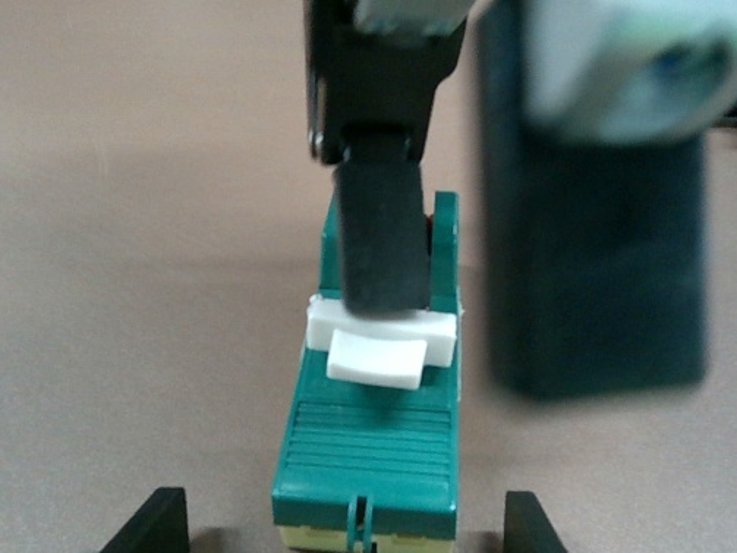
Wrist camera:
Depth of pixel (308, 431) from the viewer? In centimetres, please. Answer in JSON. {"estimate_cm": 13.8}
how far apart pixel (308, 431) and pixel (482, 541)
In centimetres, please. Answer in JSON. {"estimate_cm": 5.6}
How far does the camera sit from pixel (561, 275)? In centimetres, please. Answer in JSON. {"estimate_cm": 8.2}
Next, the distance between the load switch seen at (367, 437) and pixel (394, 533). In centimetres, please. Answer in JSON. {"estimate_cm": 2.3}
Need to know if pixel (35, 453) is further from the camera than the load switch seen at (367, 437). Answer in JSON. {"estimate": true}
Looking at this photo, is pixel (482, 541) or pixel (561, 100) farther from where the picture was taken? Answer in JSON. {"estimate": "pixel (482, 541)"}
